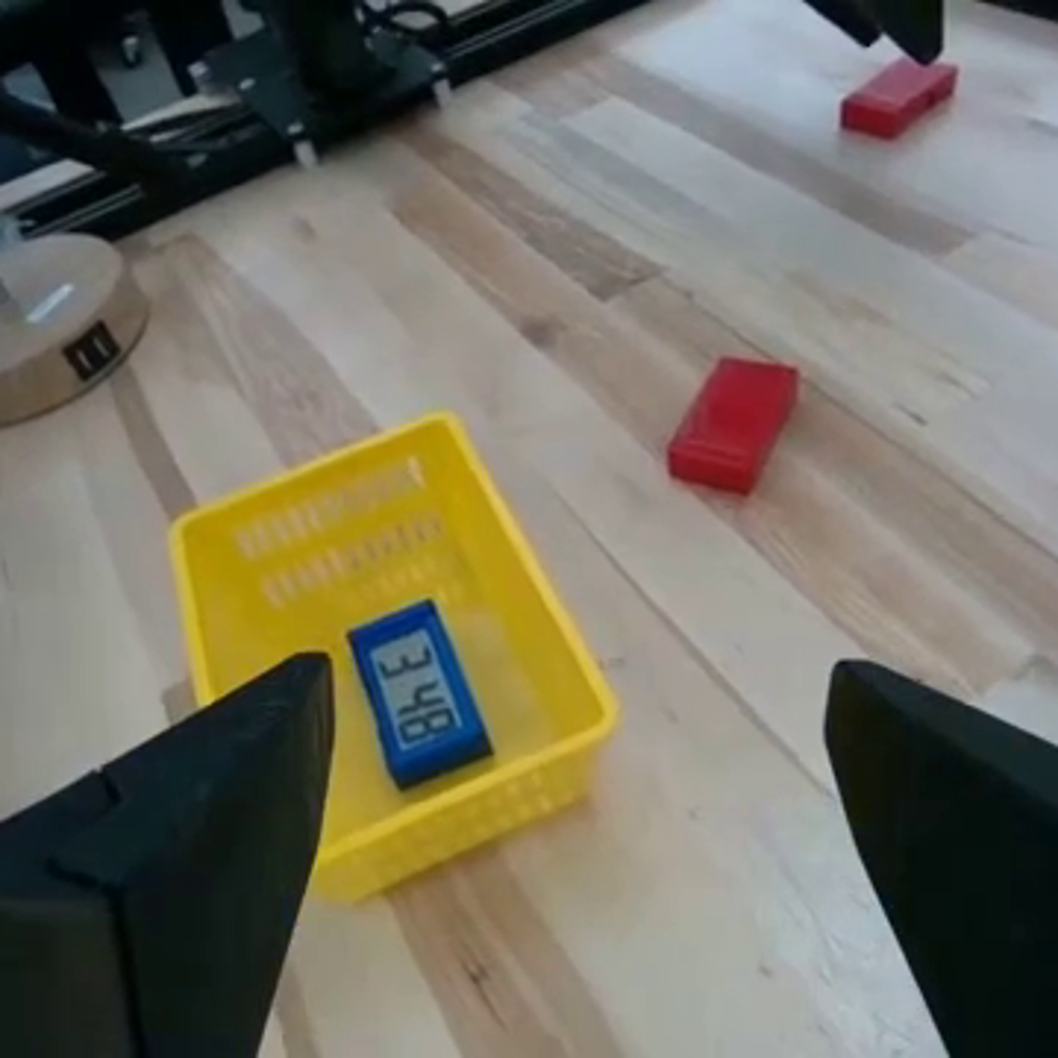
Before grasping, the arm should get the red block located at (739, 409) into the image centre. Should the camera yaw left or right? right
If the robot kept only the left half of the image, would the red block located at (739, 409) still be visible? no
